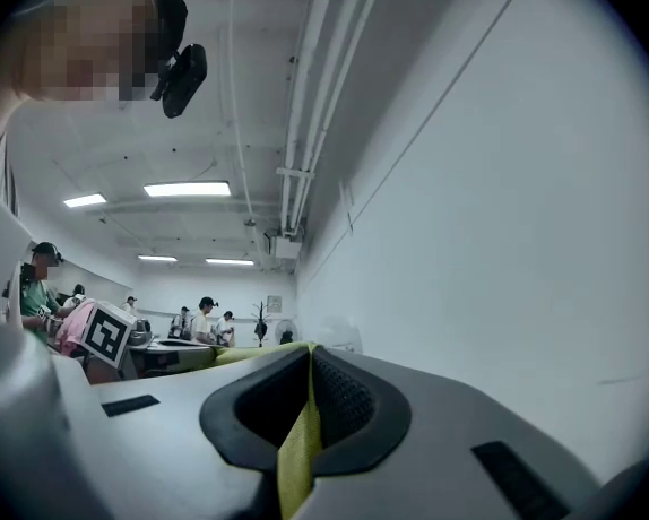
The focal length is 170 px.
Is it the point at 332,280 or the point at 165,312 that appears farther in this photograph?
the point at 165,312

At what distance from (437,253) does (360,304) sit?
76.4 centimetres

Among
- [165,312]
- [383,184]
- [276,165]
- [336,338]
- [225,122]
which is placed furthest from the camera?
[165,312]

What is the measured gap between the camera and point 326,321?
51.34 inches

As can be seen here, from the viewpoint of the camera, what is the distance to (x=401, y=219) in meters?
0.870

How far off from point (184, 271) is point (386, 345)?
551.8cm

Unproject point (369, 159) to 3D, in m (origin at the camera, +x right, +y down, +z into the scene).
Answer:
(0.357, -0.791, 1.222)

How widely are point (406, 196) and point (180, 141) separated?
288.2 centimetres

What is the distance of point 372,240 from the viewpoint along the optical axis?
1.163 meters

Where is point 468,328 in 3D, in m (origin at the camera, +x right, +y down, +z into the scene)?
(0.496, 0.233, 0.466)

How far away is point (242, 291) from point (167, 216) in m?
2.744

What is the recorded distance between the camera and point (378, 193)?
1110mm

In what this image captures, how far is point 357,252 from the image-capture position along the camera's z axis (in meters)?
1.379

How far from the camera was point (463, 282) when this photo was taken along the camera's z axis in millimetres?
515

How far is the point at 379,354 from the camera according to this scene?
0.953 meters

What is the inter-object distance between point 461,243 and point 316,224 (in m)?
2.554

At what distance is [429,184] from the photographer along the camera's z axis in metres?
0.680

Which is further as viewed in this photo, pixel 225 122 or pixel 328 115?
pixel 225 122

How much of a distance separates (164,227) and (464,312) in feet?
16.135

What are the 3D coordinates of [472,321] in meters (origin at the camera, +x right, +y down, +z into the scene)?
(0.499, 0.206, 0.457)

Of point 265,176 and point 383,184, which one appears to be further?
point 265,176

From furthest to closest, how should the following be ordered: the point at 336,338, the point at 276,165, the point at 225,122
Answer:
the point at 276,165
the point at 225,122
the point at 336,338

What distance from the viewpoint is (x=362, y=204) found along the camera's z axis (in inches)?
52.23
